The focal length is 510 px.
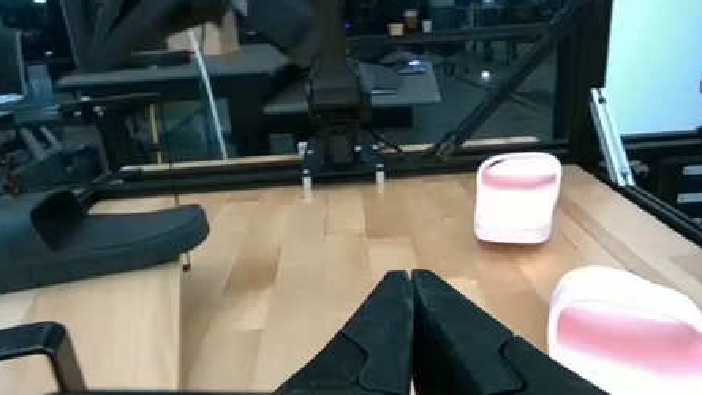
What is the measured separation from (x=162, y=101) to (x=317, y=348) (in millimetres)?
823

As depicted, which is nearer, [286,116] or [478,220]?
[478,220]

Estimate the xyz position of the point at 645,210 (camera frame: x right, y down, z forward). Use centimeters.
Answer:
(35.2, 1.6, 60.0)

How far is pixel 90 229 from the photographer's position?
0.457 meters

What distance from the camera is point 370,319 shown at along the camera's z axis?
78 millimetres

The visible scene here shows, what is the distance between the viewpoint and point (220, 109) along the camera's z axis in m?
1.039

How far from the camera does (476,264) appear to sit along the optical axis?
497 millimetres

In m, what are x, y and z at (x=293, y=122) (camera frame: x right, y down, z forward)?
(-0.112, -0.146, 1.005)

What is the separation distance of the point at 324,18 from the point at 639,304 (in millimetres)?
499

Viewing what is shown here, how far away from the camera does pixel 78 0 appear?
112.4 cm

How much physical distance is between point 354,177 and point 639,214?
0.374 meters

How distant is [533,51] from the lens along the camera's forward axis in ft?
2.339

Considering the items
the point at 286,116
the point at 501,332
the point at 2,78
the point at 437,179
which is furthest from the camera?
the point at 2,78

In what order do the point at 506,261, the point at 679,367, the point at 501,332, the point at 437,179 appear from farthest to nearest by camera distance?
1. the point at 437,179
2. the point at 506,261
3. the point at 679,367
4. the point at 501,332

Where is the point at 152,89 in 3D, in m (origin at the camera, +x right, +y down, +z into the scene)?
(-0.402, -0.219, 1.049)

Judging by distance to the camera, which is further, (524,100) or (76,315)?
(524,100)

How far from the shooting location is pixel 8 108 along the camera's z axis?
6.539 feet

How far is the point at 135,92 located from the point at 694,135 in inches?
40.39

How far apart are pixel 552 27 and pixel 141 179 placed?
0.632m

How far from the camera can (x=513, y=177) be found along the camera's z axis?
2.001ft

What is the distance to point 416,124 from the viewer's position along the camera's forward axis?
3.339 ft

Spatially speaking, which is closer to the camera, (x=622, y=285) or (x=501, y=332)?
(x=501, y=332)

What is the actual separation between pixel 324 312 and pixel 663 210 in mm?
415
